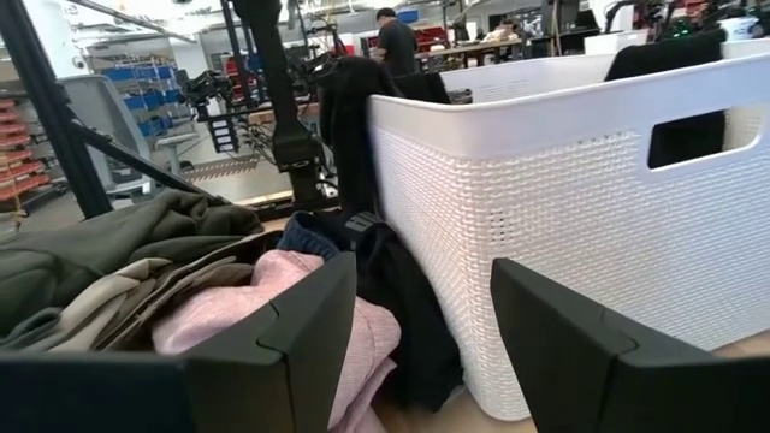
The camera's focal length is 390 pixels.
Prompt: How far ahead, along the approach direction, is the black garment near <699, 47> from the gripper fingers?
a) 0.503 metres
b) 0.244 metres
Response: b

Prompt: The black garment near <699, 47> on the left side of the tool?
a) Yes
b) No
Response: b

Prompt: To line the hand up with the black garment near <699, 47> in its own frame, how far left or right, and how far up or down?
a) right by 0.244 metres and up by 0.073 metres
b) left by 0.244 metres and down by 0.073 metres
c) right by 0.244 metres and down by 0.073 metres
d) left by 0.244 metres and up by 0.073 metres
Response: a

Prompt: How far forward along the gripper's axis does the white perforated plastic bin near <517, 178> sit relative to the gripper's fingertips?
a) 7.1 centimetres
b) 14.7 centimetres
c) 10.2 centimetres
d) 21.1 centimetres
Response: a

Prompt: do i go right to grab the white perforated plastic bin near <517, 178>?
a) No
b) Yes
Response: b

